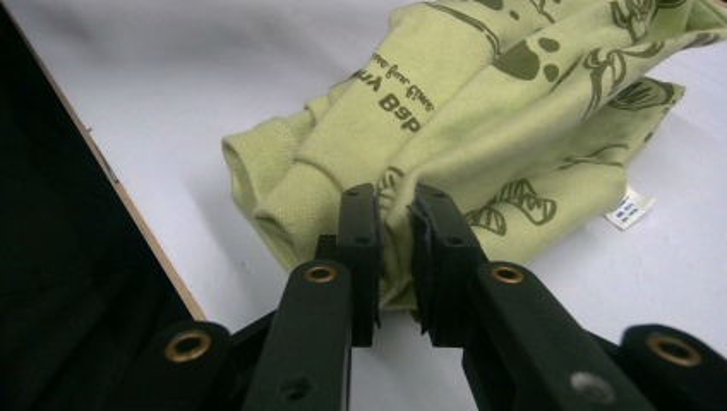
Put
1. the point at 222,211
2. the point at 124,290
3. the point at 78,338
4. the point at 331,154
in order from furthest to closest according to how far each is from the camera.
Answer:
the point at 124,290 > the point at 78,338 > the point at 222,211 > the point at 331,154

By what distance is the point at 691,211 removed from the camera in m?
0.174

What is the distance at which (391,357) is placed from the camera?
0.407ft

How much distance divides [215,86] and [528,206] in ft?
0.525

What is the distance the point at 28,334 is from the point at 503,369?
0.649ft

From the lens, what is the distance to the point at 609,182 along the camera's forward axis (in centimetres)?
12.9

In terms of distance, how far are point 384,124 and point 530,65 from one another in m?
0.064

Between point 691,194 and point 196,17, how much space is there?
0.290 metres

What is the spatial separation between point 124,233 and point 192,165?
0.086 metres

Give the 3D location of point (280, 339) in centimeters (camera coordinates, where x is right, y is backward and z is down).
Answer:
(-1.2, -5.6, 2.0)

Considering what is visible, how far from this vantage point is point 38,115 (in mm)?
237

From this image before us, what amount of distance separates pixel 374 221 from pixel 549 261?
0.317ft

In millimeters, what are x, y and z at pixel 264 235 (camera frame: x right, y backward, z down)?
(-29, -110, 9)

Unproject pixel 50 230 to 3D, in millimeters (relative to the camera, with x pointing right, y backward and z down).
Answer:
(-162, -192, 13)

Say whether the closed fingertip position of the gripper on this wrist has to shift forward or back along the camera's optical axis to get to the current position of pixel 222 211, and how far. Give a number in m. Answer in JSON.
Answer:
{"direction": "forward", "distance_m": 0.037}

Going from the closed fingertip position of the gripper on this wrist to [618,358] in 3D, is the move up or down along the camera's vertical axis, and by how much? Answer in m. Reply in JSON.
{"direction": "down", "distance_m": 0.018}

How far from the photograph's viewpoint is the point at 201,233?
0.143 metres

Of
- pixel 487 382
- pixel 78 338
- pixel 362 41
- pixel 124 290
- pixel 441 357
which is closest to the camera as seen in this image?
pixel 487 382

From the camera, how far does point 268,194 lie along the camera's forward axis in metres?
0.101

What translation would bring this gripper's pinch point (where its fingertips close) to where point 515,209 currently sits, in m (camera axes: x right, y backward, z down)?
(0.041, -0.010, -0.005)

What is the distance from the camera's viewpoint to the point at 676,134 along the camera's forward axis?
0.213m

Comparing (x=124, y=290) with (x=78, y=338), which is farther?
(x=124, y=290)

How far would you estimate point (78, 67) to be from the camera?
0.189m

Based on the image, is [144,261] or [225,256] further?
[144,261]

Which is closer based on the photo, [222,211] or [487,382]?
[487,382]

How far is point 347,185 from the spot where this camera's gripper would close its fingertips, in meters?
0.020

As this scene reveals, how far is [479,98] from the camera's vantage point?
4.83 inches
